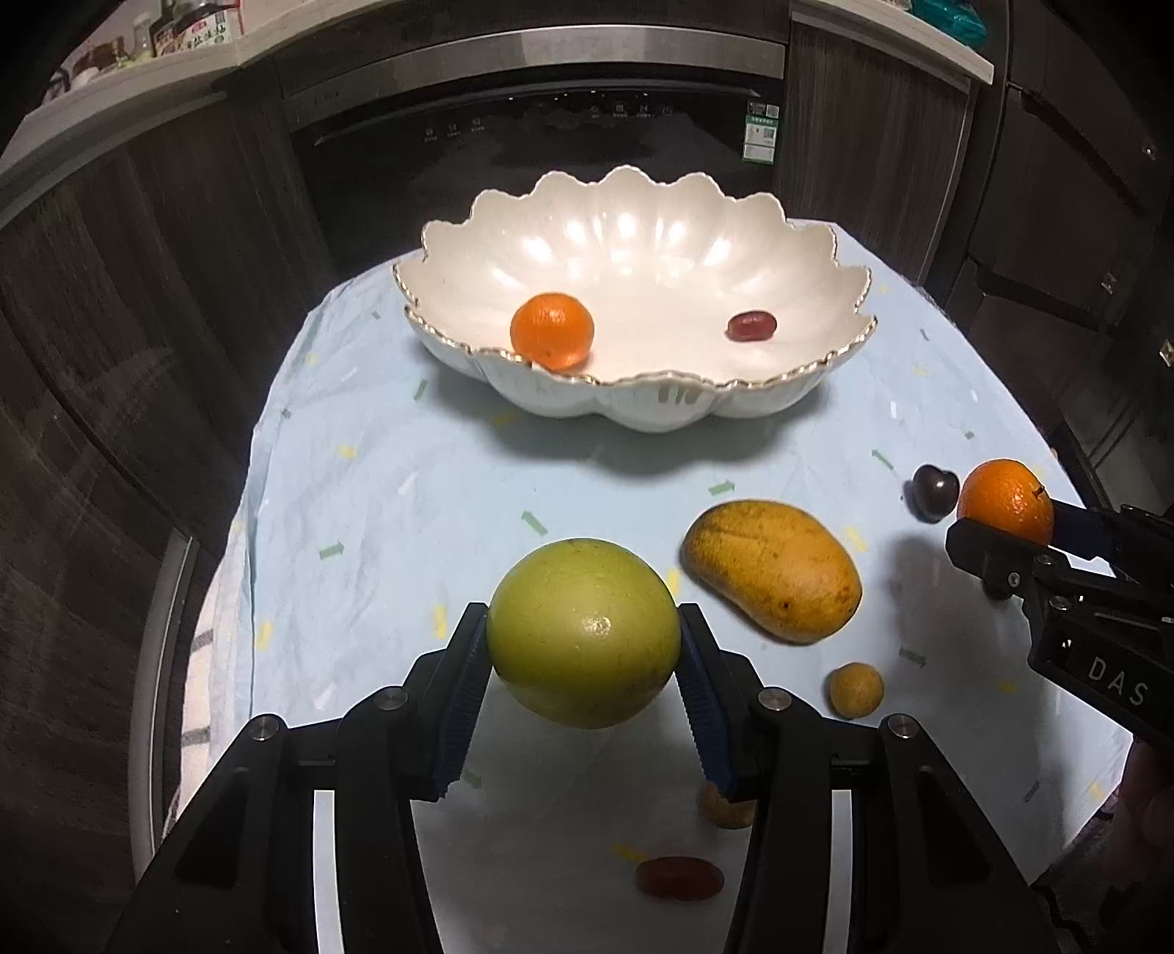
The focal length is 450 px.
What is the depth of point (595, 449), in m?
0.225
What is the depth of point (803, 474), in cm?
21.0
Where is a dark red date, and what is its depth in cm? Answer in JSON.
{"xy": [752, 326], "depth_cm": 25.2}
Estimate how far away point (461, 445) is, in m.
0.230
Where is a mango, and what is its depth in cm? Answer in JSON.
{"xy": [764, 555], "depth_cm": 15.5}
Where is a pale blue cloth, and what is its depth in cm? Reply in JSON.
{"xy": [393, 481], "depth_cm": 21.8}
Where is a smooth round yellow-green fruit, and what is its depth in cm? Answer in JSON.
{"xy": [580, 630], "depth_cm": 9.3}
